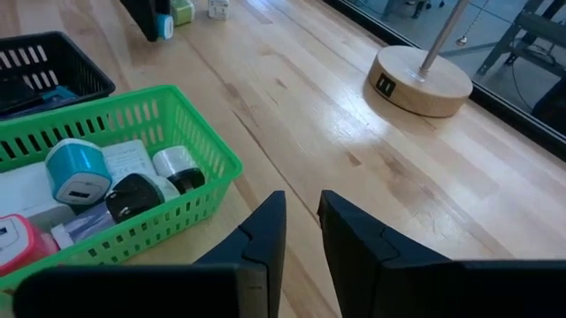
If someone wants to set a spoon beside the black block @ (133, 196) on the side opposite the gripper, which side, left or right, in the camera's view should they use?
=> Left
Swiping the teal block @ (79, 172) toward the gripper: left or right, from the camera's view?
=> Right
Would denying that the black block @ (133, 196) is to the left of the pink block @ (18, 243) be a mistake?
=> No
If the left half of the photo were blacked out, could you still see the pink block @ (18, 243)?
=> No
